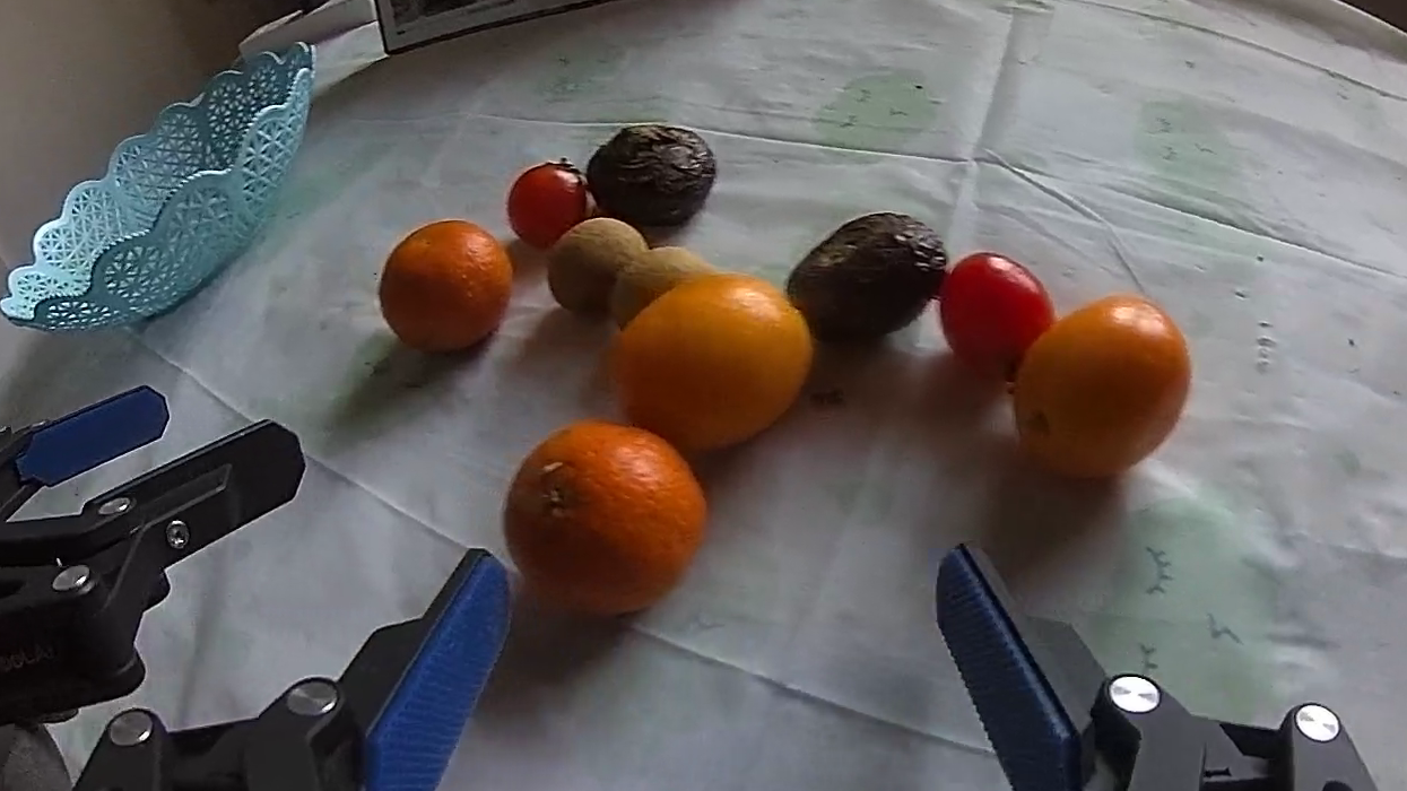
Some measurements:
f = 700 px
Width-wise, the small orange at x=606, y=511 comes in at 0.04 m.
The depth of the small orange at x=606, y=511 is 0.12 m.
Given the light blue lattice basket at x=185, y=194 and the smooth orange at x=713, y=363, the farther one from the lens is the light blue lattice basket.
